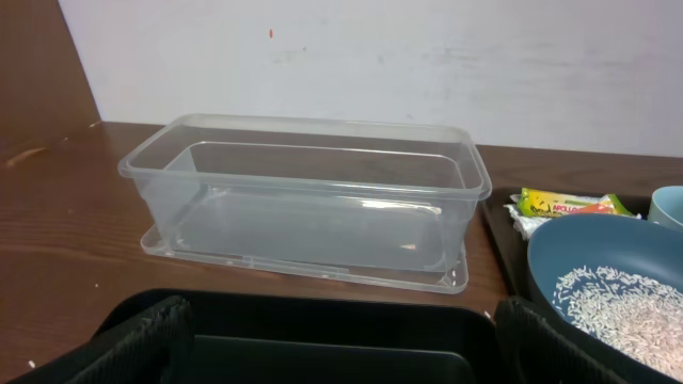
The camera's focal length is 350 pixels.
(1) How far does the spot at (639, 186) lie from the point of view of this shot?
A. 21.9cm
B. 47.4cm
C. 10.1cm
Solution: B
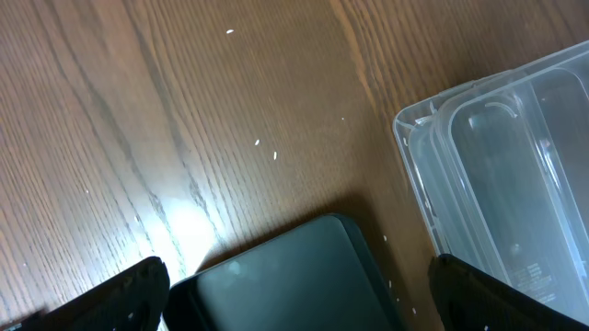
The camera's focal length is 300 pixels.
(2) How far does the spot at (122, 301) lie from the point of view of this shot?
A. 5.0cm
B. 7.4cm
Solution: B
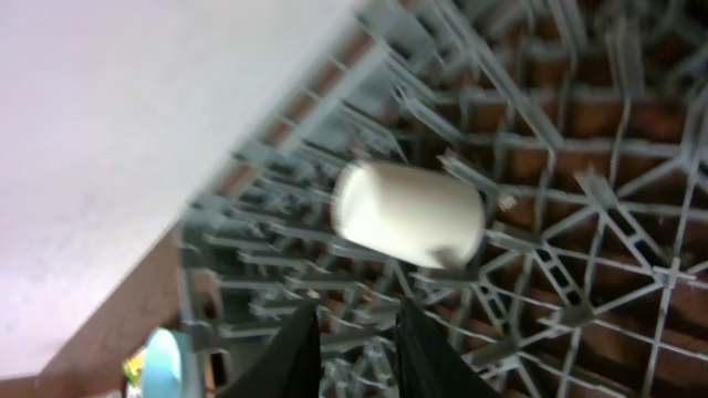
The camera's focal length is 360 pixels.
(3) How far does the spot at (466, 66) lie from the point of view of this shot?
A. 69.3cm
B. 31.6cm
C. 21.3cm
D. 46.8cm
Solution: B
